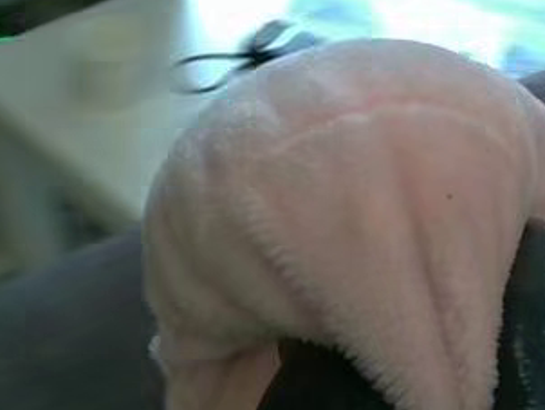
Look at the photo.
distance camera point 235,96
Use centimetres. Point 235,96 sits about 7.9 centimetres away.
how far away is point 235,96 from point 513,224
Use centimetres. Around 3.2 centimetres.
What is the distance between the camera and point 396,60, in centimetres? Roughly 7.6 centimetres.
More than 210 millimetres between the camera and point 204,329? nope
